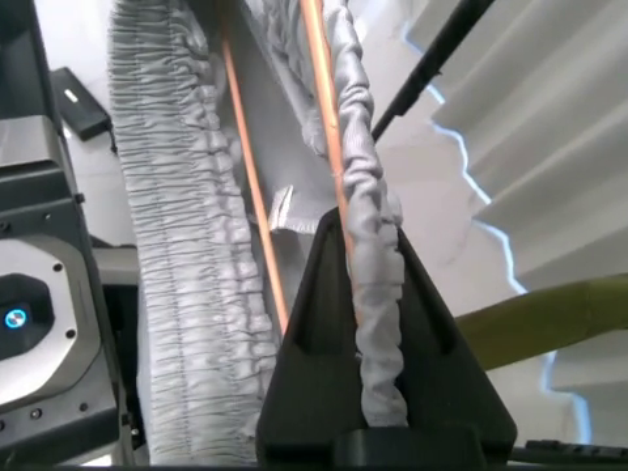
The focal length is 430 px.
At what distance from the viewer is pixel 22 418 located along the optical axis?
34.6 cm

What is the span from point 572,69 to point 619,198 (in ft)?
1.250

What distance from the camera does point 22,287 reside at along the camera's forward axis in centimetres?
37.7

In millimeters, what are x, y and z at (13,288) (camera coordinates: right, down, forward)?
(-265, 47, 376)

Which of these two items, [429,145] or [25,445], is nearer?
[25,445]

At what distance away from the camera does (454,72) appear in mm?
1571

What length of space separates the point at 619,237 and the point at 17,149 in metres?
1.301

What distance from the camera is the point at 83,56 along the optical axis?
1.274 meters

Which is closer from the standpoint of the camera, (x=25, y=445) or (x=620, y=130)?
(x=25, y=445)

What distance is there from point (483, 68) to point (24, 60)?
1343 millimetres

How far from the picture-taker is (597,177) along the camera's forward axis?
1155 millimetres

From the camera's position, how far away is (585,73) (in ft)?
3.722

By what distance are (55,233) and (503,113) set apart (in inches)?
55.52

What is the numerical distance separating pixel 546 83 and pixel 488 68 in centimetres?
20.0

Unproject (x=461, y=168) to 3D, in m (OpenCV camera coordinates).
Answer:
(0.552, -0.253, 1.584)

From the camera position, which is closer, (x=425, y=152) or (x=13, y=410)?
(x=13, y=410)

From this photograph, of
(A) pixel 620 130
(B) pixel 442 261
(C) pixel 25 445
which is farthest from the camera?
(B) pixel 442 261

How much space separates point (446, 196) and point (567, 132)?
1.403 ft

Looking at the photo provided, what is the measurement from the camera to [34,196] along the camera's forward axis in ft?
1.340

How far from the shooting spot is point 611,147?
1.090 meters

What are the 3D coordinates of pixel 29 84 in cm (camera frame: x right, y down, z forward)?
(-28.8, -15.3, 43.0)

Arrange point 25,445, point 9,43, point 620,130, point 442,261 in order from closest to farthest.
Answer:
point 25,445, point 9,43, point 620,130, point 442,261

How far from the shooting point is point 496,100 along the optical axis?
1440 millimetres
